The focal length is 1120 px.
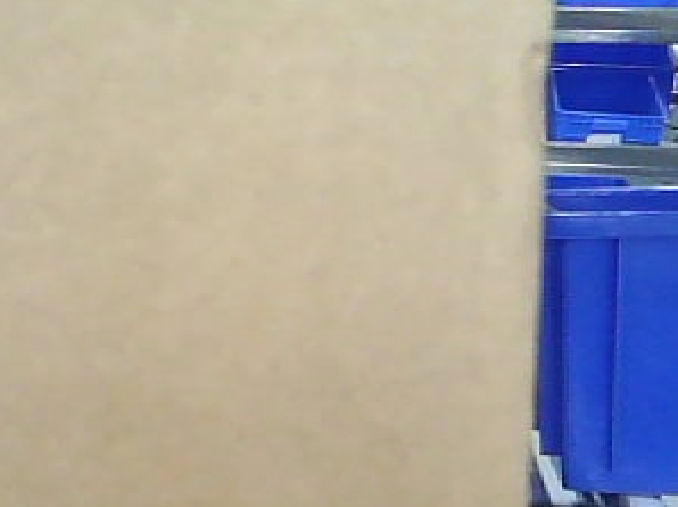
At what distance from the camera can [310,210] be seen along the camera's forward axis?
0.085 meters

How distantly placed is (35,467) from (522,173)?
44 millimetres

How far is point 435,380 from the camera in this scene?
0.087 metres

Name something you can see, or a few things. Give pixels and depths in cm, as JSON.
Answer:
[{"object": "cardboard box", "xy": [228, 314], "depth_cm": 8.5}]

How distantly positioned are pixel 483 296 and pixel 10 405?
0.122 ft

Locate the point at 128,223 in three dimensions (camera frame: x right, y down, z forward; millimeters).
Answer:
(-16, -2, 84)

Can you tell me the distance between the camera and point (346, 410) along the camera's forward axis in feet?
0.282

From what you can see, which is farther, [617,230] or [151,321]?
[617,230]

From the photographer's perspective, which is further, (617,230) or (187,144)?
(617,230)

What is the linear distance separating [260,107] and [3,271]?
2.3cm

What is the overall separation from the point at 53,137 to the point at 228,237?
0.015m

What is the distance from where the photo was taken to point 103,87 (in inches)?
3.32

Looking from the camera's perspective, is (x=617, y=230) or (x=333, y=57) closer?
(x=333, y=57)

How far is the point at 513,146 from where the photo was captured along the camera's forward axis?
3.44 inches

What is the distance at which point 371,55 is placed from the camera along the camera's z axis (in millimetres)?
86

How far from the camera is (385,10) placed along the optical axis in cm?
8.6

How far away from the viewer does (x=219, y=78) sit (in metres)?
0.085

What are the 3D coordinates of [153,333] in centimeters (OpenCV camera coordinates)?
(-1.4, 0.6, 8.5)
